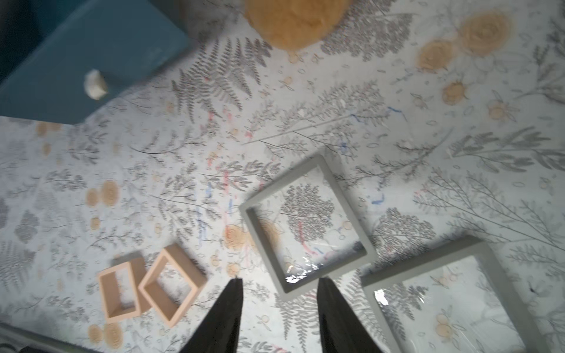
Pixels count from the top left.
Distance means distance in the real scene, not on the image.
> distance the point at (429, 304) and the point at (344, 228)
0.102 metres
> Distance from the point at (115, 253) to the point at (208, 97)?
0.269 metres
> I want to know how far the point at (193, 239) is from the point at (455, 197).
0.303 metres
> What's the z-distance of the point at (193, 239) from the camera?
0.269 metres
> the depth at the point at (429, 304)?
0.193 metres
> Is the distance from the camera to the point at (115, 253) smaller than the distance from the camera to the point at (208, 97)? Answer yes or no.
no
> Is the point at (455, 197) less than 0.3 metres away from where the picture was taken? Answer yes or no.
yes
> Guess how far the point at (444, 171) is from the lens.
0.190 metres
